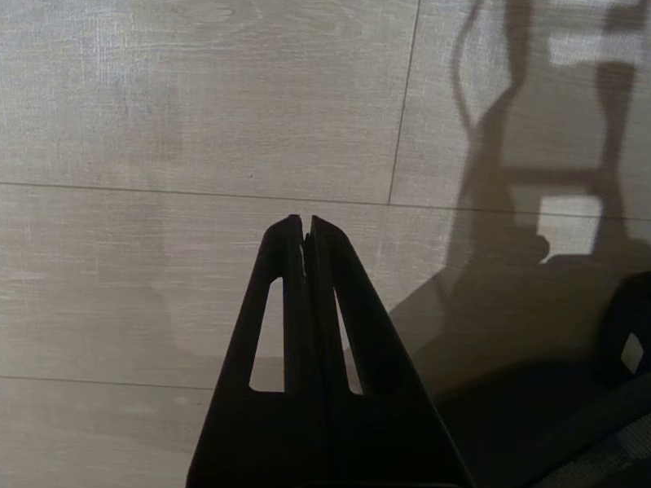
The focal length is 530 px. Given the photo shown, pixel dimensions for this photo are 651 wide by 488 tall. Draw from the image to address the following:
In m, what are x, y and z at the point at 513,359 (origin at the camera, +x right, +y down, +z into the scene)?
(0.176, 0.110, 0.525)

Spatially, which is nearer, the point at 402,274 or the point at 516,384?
the point at 402,274

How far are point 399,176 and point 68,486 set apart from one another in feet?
1.55

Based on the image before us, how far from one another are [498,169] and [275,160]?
0.18 metres

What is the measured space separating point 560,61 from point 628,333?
231mm

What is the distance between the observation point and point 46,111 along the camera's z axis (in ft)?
1.31

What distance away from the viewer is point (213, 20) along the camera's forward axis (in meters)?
0.39

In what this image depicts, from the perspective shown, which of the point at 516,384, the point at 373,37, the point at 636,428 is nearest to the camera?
the point at 636,428

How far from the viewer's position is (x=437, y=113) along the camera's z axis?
1.421 ft

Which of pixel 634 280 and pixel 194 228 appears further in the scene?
pixel 634 280

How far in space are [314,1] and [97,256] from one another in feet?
0.90

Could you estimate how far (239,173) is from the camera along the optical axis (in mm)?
434

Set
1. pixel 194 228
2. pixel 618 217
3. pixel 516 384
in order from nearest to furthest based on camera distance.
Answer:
pixel 194 228 < pixel 618 217 < pixel 516 384

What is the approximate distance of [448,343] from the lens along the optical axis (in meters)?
0.51

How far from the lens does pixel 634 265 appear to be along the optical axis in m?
0.50

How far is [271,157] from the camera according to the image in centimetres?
43.1

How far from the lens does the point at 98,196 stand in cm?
42.7

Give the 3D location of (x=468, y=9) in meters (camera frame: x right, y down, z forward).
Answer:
(0.103, -0.172, 0.407)

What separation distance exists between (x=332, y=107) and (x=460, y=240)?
161 millimetres

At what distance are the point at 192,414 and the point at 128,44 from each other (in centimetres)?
34.7

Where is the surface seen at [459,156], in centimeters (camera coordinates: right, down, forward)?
(10.7, -7.1, 44.7)

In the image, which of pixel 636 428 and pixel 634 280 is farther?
pixel 634 280

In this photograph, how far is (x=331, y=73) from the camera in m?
0.41
